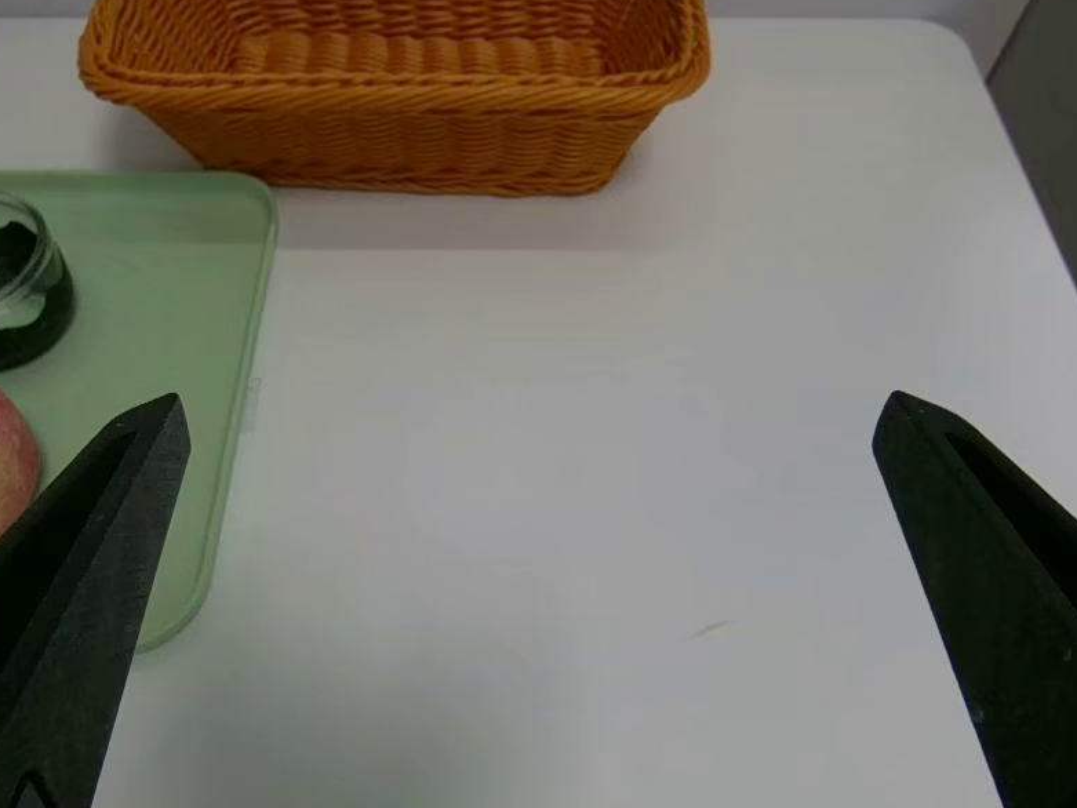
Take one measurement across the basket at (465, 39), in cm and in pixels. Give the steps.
Physical size ≈ 27.9 cm
Edge pixels: (83, 77), (703, 77)
Apparent size = 703 - 83 = 620 px
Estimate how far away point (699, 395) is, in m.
0.41
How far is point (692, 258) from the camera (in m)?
0.46
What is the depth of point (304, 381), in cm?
41.7
